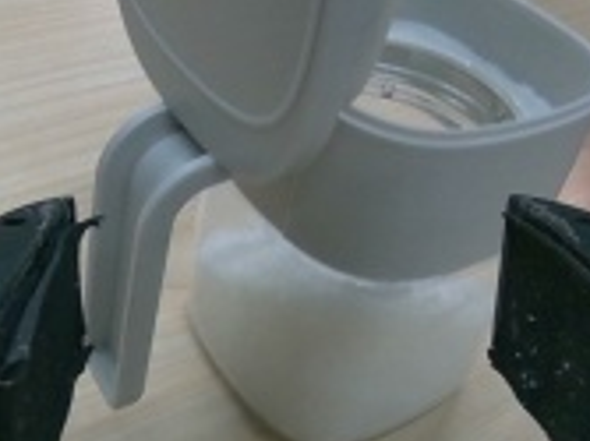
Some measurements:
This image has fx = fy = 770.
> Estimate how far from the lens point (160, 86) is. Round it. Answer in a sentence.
I'd estimate 0.15 metres.
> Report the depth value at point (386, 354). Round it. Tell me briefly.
0.18 metres or so.
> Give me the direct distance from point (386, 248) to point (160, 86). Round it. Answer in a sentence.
I'd say 0.06 metres.
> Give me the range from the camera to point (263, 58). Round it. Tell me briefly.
Close to 0.11 metres.
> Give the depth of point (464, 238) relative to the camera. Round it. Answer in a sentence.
That's 0.16 metres.
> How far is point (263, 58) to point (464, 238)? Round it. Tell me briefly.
Looks like 0.07 metres.
